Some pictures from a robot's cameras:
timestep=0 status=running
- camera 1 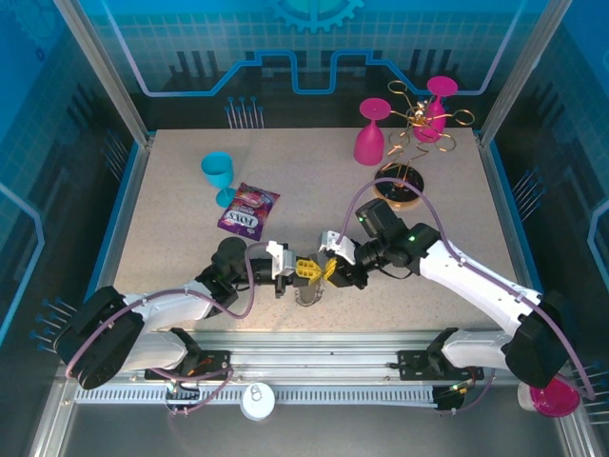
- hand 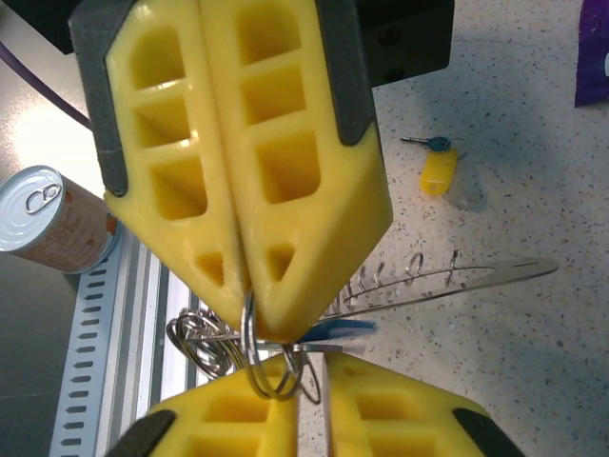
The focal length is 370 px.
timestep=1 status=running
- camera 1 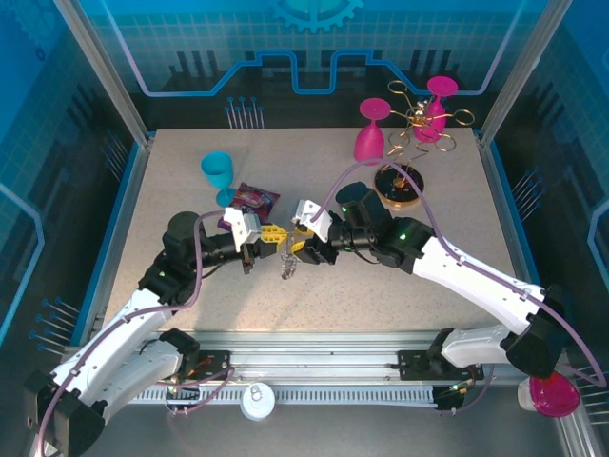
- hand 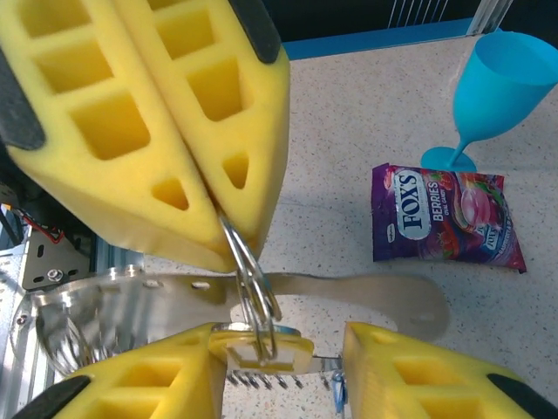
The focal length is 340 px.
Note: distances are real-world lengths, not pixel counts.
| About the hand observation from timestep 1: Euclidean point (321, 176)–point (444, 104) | 25.4 cm |
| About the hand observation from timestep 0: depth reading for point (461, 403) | 6.5 cm |
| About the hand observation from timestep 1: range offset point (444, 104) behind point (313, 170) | 7.8 cm |
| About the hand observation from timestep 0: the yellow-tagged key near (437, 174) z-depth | 27.8 cm |
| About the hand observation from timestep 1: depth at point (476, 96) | 33.7 cm |
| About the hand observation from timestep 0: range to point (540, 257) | 24.8 cm |
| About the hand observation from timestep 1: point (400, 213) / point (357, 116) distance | 19.4 cm |
